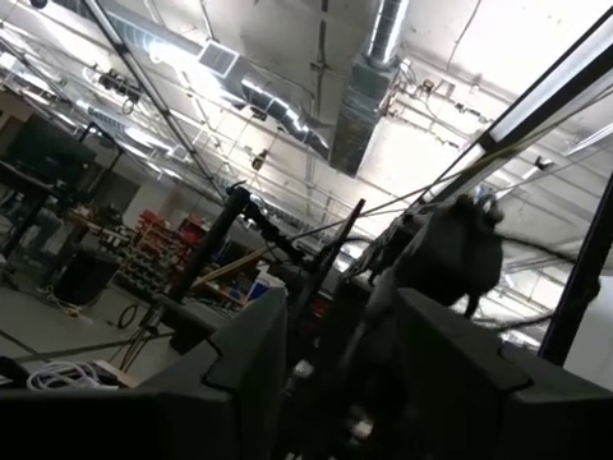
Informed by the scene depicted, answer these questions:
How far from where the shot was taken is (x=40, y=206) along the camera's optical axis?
3524mm

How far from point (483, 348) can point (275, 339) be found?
0.124 feet

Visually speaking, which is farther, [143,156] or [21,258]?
[143,156]

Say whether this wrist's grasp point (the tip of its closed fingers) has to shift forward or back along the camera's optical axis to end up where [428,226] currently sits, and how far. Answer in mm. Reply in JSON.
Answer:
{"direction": "forward", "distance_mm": 178}

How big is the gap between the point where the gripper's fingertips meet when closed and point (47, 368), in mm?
690

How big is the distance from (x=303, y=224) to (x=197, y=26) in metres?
2.767

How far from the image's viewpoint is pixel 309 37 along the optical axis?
10.127ft

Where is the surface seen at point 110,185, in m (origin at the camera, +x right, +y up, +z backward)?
(-2.291, 0.515, -4.806)

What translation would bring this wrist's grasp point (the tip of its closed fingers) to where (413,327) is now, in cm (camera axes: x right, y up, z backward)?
(1.4, -0.1, 1.9)

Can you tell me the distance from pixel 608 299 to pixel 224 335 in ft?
14.097

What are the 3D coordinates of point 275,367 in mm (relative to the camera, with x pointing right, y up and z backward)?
(-6, -27, -82)

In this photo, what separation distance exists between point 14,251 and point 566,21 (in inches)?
167.81

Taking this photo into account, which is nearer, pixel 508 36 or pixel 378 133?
pixel 508 36

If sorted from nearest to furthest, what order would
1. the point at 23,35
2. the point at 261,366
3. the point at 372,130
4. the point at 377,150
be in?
the point at 261,366 → the point at 372,130 → the point at 377,150 → the point at 23,35

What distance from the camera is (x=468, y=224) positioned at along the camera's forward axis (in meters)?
0.273

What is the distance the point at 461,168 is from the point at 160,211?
3554 mm

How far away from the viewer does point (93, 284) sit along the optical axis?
3.768m

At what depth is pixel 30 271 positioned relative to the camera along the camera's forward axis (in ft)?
11.984

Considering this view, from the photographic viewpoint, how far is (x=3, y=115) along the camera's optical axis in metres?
4.843

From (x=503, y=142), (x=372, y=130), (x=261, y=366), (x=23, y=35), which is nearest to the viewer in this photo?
(x=261, y=366)

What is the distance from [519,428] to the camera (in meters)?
0.055

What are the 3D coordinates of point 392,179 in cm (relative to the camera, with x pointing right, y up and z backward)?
(88.1, 51.7, -425.3)

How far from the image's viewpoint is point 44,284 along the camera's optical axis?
363.3 centimetres

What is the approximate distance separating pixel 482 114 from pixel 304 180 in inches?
102.25

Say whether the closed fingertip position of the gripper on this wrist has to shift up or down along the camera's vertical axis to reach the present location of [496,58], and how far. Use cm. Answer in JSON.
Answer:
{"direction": "up", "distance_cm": 105.5}

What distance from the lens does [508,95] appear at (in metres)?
2.669
